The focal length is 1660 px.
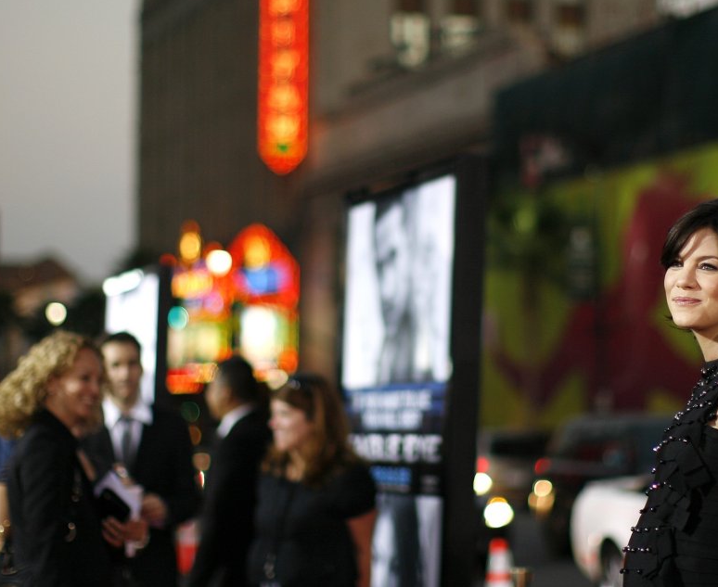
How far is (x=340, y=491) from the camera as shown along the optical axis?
6667 mm

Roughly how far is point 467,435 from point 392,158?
173 ft

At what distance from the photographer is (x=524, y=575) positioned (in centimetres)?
702

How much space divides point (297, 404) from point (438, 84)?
49.9 meters

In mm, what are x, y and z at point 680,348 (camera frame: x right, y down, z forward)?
(7658, 1305, 39992)

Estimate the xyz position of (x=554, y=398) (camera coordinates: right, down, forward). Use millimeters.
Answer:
(5537, 2977, 47434)

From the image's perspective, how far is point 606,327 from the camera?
43938 mm

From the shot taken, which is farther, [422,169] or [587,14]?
[587,14]

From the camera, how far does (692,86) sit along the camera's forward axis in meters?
39.3

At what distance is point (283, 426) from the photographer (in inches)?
266

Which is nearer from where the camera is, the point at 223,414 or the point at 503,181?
the point at 223,414

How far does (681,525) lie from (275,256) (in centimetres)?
6973

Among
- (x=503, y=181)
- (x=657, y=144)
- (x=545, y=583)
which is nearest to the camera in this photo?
(x=545, y=583)

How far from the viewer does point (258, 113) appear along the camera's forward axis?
252ft

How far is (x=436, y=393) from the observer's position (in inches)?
304

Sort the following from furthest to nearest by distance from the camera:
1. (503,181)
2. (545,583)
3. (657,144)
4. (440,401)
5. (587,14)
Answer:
(587,14), (503,181), (657,144), (545,583), (440,401)

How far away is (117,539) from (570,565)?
1512 cm

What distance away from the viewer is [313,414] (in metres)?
6.76

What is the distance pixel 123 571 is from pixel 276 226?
69054 mm

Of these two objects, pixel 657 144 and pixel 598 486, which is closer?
pixel 598 486

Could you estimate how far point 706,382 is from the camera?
3.51 m

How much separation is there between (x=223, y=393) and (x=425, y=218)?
1299mm

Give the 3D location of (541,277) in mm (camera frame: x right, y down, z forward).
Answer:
(5083, -441, 46618)
